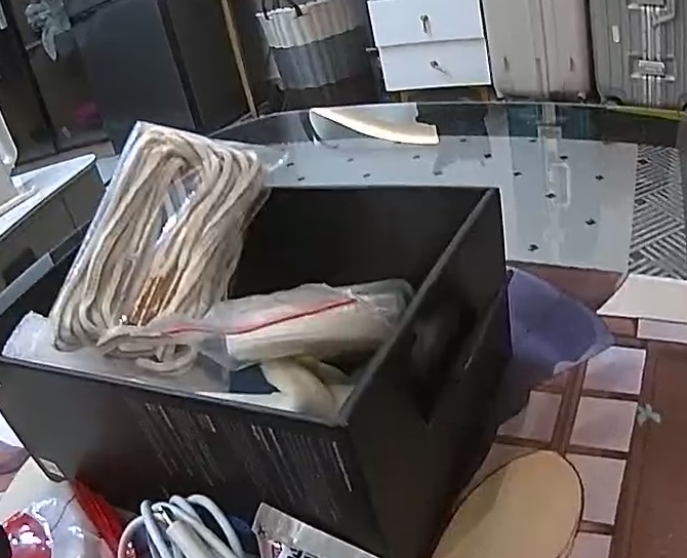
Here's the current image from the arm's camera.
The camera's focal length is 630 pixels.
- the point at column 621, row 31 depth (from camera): 155 cm
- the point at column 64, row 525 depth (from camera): 19 cm
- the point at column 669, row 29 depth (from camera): 147 cm
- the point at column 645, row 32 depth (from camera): 151 cm
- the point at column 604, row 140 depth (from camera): 46 cm
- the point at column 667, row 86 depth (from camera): 156 cm
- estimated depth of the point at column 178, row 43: 215 cm
